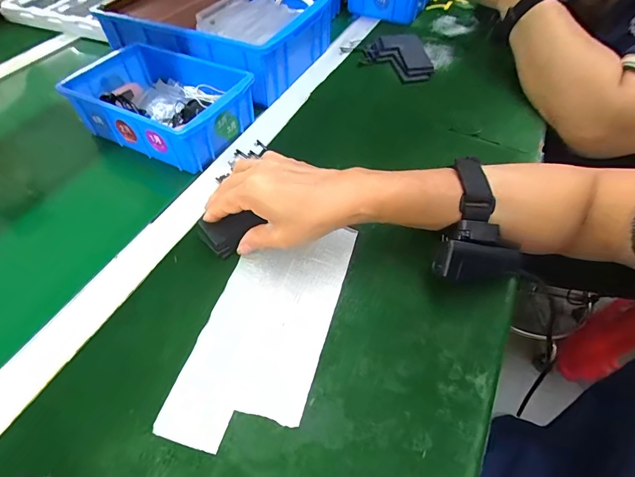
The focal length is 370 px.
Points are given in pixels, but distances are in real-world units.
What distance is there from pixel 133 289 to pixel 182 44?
0.339 metres

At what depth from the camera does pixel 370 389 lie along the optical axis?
0.275 m

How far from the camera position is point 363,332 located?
30.6 centimetres

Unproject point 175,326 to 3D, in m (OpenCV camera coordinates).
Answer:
(-0.119, 0.074, 0.312)

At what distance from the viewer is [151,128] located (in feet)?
1.296

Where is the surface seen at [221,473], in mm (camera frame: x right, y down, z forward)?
(-63, 153, 243)

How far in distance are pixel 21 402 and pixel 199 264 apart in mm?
160

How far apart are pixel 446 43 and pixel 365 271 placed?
21.28 inches

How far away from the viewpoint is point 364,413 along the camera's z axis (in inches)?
10.42

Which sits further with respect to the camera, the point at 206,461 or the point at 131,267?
the point at 131,267

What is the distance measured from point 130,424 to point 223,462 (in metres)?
0.075

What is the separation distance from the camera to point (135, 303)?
0.325m

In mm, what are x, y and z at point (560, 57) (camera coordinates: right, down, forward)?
(299, -223, 458)

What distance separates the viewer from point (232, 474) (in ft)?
0.794

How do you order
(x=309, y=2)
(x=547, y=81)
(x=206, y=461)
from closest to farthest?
(x=206, y=461) < (x=547, y=81) < (x=309, y=2)

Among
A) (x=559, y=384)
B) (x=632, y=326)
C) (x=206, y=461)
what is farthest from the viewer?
(x=559, y=384)

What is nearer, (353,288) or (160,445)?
(160,445)

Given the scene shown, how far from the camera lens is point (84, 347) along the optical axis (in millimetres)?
302

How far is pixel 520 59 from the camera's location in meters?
0.490

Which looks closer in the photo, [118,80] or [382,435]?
[382,435]

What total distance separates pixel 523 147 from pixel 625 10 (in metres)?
0.337

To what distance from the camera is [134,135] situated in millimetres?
428

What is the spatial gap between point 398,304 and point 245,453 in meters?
0.163
